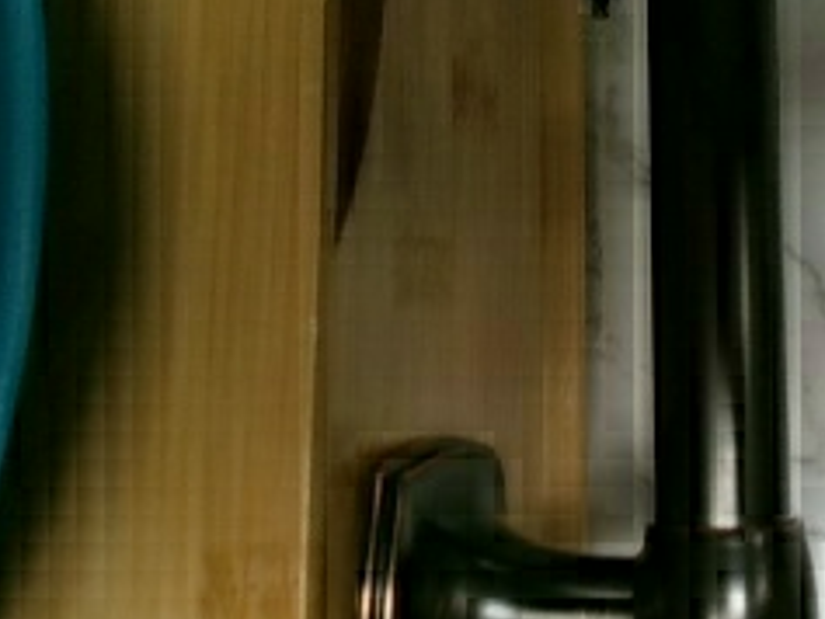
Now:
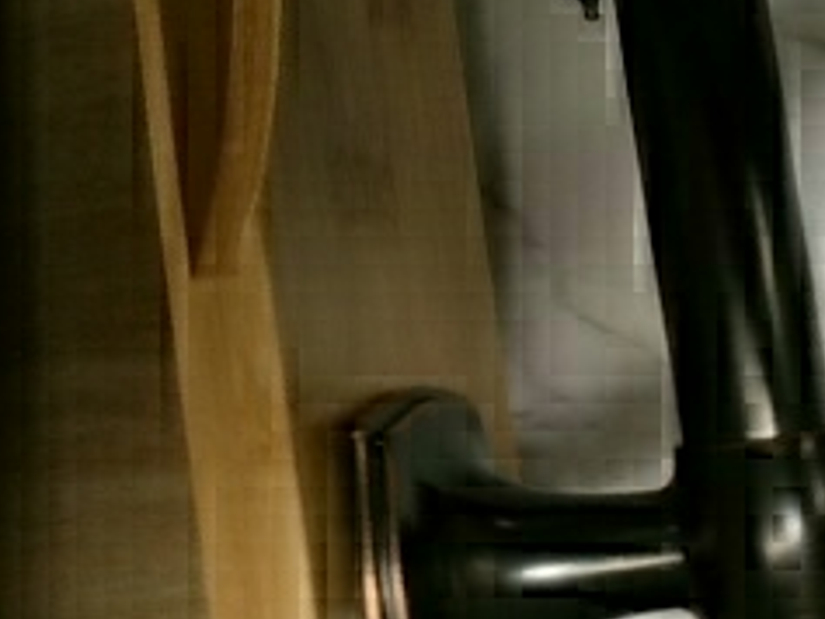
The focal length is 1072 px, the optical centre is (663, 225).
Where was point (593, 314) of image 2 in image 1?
out of view
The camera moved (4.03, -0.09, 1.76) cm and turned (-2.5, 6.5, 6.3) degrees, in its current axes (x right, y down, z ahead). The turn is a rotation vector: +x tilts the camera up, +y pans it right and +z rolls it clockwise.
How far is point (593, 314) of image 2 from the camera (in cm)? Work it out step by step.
In image 1: out of view, so can't triangulate
Depth by eye ≈ 23.6 cm
